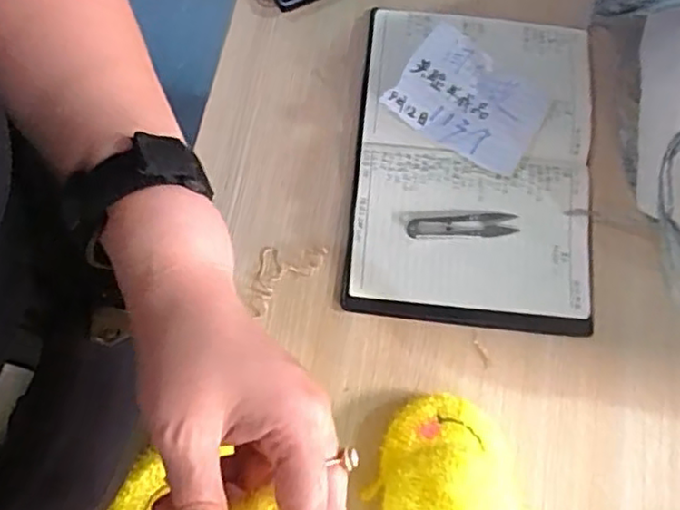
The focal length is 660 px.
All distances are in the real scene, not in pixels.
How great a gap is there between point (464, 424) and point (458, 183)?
9.98 inches

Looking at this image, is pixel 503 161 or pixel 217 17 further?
pixel 217 17

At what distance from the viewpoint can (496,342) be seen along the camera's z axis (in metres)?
0.676

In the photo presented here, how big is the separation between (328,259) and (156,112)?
1.280ft

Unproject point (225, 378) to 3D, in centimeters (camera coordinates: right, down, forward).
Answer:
(-4.5, 4.8, 25.9)

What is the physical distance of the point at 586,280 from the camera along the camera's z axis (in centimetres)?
69.8

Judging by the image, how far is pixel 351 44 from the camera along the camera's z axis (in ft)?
2.537

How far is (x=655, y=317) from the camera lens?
0.700 meters

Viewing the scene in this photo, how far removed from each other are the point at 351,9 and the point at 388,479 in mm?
526

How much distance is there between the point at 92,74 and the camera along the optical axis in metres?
0.312

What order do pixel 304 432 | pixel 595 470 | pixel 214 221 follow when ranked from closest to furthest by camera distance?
1. pixel 304 432
2. pixel 214 221
3. pixel 595 470

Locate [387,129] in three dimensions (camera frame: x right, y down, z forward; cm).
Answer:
(5.2, -13.9, 72.1)

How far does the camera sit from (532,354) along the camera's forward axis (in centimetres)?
67.5

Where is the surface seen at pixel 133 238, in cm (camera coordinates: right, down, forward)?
(-9.0, -0.7, 28.5)

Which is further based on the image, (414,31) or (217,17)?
(217,17)

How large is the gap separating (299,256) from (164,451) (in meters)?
0.447

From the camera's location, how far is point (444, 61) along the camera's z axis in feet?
2.362

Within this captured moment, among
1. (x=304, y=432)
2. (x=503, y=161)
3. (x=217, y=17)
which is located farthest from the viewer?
(x=217, y=17)

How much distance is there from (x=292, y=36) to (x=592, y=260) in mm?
426

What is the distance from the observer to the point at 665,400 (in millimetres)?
674

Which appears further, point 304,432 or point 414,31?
point 414,31

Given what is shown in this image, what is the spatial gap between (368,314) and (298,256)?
0.311 feet

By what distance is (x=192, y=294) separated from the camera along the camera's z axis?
0.907 ft
